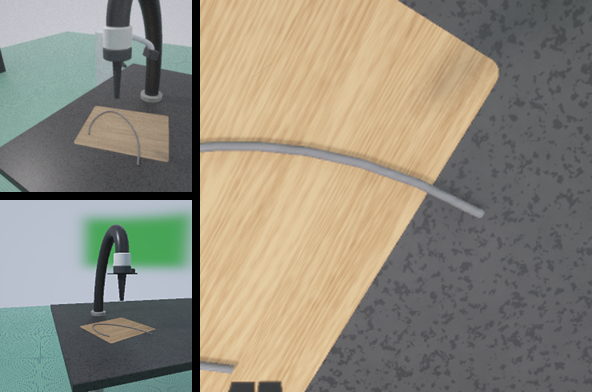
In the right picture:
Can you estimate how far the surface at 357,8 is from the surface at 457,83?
About 73 mm apart.
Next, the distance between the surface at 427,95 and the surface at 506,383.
I'd say 211 mm.
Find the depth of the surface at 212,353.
Close to 255 mm.
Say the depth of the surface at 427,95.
I'd estimate 262 mm.
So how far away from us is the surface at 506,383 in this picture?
Its depth is about 321 mm.
